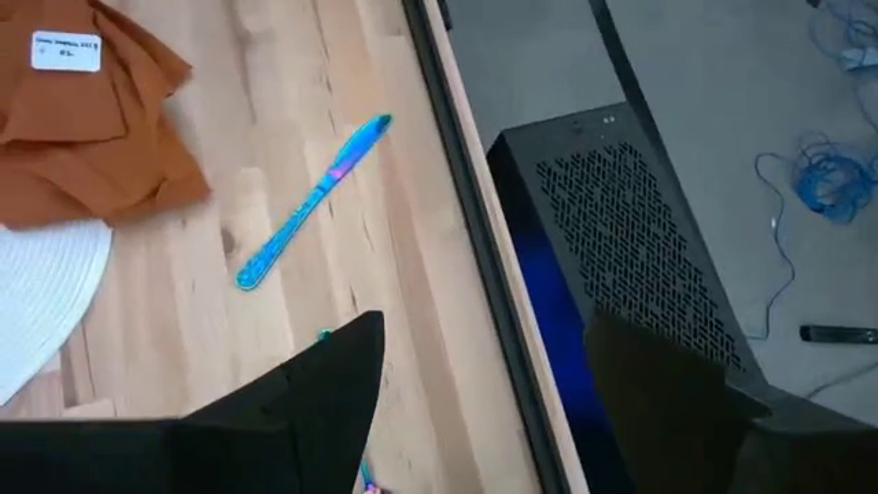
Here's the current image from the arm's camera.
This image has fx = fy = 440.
**Question:** How much lateral travel brings the tool tip in line with the cloth at column 96, row 158? Use a full sentence.
**Answer:** For the fingers to line up with the cloth at column 96, row 158, the hand should shift 0.316 m left.

**Question:** How far back from the lens is the cloth at column 96, row 158? Use a full sentence.
**Answer:** The cloth at column 96, row 158 sits 0.388 m from the camera.

